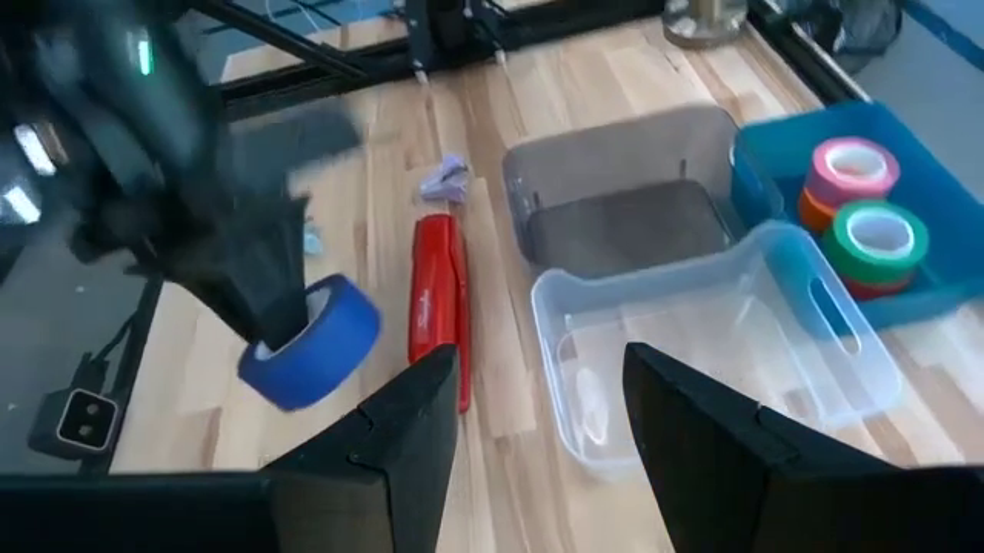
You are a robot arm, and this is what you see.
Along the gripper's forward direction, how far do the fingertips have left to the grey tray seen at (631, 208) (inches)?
~14.9 in
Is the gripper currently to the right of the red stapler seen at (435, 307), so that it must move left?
yes
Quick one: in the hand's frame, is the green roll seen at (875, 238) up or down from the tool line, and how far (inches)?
down by 1.9 in
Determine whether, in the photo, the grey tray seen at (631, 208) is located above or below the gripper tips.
above
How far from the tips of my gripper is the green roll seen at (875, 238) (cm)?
~37.9 cm
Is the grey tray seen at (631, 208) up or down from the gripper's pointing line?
down
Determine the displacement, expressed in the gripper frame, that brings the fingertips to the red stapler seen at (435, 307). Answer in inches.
left by 2.4 in, then down by 4.0 in, then forward by 10.1 in
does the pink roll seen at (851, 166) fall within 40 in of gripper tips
yes
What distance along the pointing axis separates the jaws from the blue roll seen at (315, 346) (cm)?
~10.1 cm
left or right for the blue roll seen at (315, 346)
left
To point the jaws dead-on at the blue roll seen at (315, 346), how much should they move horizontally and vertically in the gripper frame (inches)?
left by 3.7 in, then down by 2.1 in
